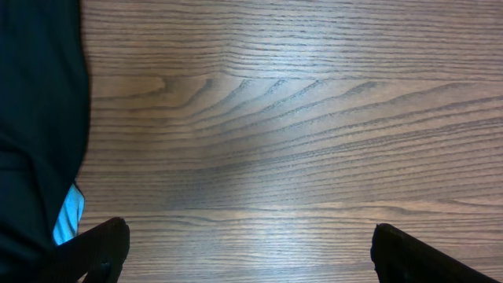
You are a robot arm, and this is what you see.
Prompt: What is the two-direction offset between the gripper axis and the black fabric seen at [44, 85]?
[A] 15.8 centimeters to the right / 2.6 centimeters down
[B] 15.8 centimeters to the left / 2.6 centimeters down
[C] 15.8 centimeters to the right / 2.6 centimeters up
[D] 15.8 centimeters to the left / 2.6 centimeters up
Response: D

